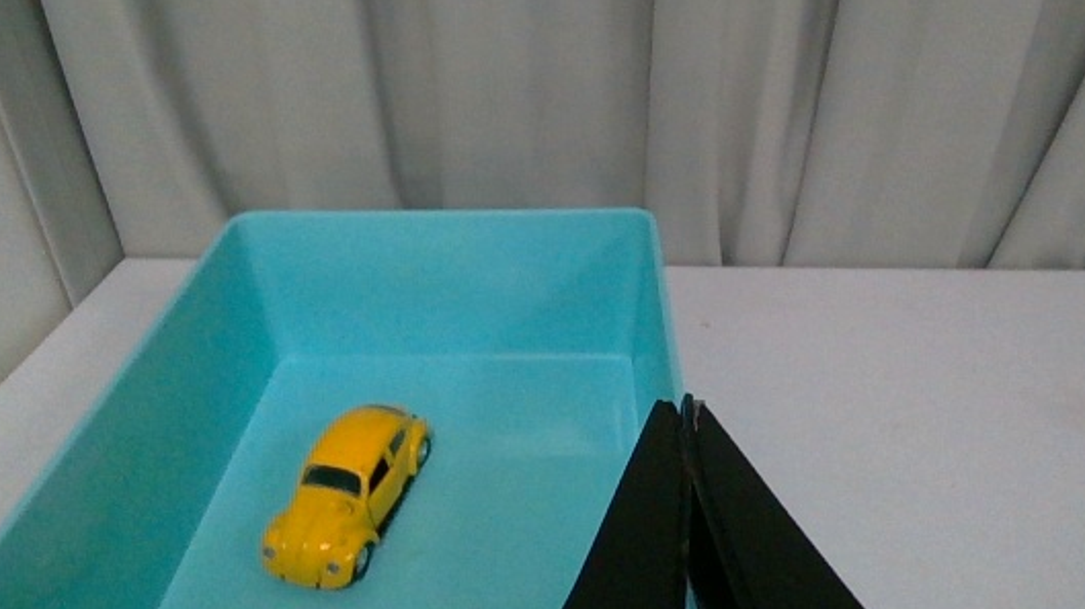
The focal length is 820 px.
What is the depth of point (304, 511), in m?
0.361
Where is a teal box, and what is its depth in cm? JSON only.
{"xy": [474, 544], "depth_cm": 38.8}
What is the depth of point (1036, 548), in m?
0.396
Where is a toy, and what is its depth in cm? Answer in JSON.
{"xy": [359, 466], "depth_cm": 37.2}
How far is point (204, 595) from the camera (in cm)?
36.2
